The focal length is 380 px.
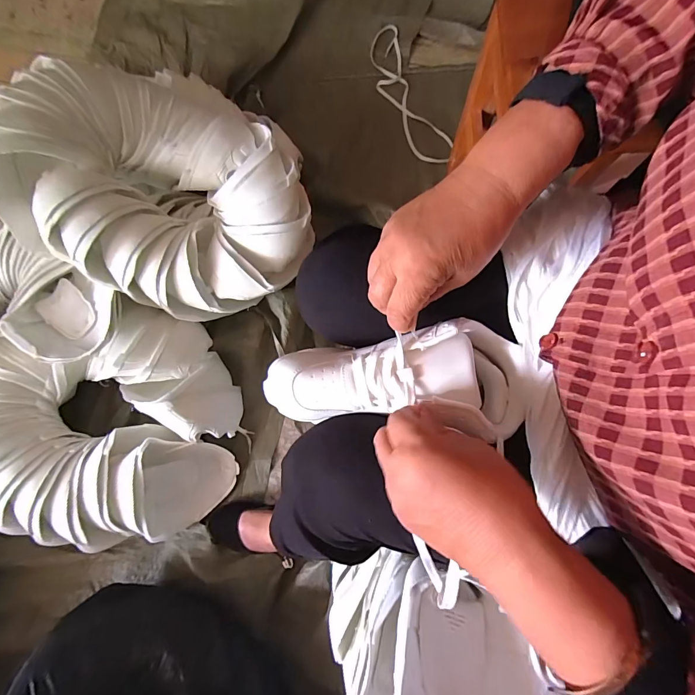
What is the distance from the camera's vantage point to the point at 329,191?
0.89 m

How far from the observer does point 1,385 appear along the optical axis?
0.69m

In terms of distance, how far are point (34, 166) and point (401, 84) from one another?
0.84m

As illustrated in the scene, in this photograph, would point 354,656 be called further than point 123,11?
No

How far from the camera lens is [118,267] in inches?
25.73

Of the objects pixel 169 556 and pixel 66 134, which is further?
pixel 169 556

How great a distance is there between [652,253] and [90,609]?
0.88m

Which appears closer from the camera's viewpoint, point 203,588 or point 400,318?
point 400,318

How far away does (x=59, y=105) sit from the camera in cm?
57.9

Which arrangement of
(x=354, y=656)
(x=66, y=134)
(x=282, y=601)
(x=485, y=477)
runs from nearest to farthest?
(x=485, y=477) < (x=354, y=656) < (x=66, y=134) < (x=282, y=601)

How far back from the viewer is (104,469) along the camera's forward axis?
0.70 meters

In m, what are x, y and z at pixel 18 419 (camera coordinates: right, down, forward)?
(-0.612, 0.132, 0.689)

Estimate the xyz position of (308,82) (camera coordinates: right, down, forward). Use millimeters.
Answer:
(-101, -690, 946)

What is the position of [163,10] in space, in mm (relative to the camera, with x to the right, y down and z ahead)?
(-530, -973, 1026)

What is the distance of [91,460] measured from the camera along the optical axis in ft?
2.25

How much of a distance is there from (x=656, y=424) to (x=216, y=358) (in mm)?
749

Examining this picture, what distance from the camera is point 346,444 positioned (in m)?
0.34

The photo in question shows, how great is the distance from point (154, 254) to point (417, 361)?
0.54m

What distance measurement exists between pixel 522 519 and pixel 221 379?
0.65m

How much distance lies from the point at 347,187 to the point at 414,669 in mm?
870

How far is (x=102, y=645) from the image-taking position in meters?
0.60

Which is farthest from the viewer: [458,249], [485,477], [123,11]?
[123,11]

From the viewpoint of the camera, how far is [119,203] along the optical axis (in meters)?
0.64
